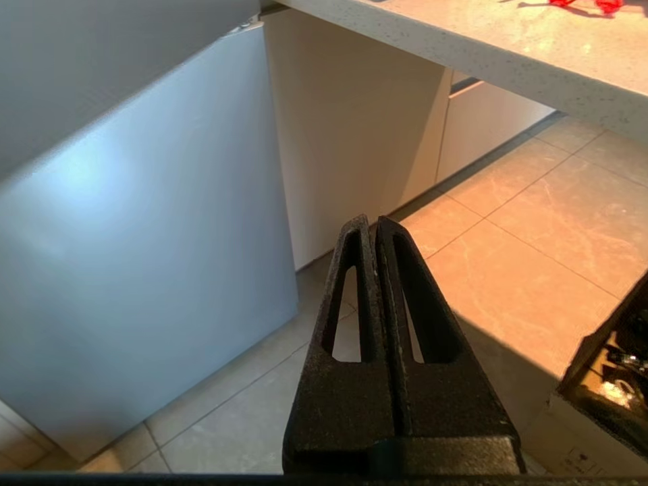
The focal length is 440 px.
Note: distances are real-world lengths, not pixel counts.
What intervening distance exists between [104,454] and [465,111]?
1.334 meters

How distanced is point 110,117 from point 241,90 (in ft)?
0.686

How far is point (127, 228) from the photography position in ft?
2.348

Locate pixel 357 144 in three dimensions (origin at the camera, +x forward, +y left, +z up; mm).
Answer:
(1087, -85, 246)

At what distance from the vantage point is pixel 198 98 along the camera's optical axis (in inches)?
26.53

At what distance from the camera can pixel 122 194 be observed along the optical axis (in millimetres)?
680

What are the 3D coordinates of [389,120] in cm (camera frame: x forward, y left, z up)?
(111.8, -17.1, 31.7)

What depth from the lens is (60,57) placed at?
536 mm

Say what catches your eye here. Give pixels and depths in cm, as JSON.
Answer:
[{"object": "tiled floor", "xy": [509, 229], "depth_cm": 142.0}]

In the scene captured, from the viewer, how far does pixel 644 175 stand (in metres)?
1.579

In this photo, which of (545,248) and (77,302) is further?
(545,248)

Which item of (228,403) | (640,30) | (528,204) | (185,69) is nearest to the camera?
(640,30)

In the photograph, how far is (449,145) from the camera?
1379 mm

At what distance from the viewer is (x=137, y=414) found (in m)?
0.980

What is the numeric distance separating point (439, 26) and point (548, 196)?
1241 mm

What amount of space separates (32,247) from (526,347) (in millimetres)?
1099

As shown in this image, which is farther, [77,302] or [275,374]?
[275,374]

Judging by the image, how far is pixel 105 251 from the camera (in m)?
0.714
